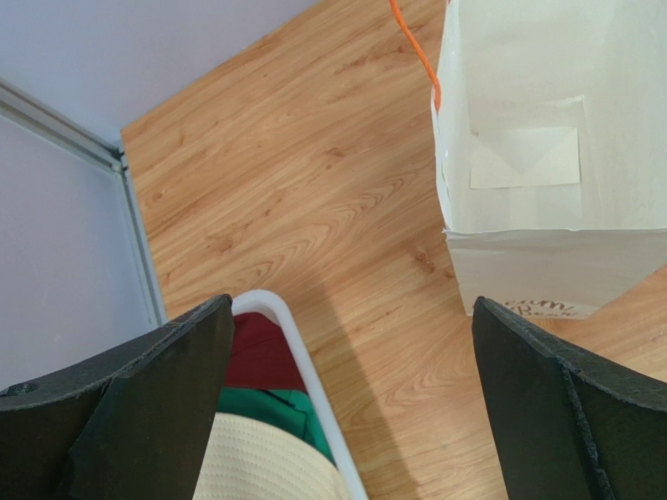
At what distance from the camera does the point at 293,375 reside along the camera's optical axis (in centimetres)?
38.6

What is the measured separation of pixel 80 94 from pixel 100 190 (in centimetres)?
13.8

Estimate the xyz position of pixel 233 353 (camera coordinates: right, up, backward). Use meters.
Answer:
(-0.087, -0.090, -0.397)

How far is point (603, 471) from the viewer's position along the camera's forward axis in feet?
0.225

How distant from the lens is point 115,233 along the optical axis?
2.237 feet

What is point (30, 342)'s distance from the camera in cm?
46.9

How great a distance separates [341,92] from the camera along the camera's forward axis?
1.937 feet

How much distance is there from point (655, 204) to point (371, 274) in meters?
0.300

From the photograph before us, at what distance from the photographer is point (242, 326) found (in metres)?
0.418

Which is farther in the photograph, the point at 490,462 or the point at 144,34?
the point at 144,34

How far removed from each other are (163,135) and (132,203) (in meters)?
0.112

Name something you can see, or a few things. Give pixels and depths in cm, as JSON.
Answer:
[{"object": "cream hat", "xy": [258, 469], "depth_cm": 33.7}, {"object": "bag", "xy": [571, 136], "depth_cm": 46.8}]

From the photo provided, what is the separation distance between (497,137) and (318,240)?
0.775 feet

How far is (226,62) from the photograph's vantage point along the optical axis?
2.226 feet

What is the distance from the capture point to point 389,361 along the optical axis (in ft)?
1.550

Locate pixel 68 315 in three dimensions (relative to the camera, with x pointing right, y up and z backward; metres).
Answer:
(-0.304, -0.076, -0.528)

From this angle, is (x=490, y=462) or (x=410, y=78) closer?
(x=490, y=462)

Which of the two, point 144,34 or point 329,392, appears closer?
point 329,392
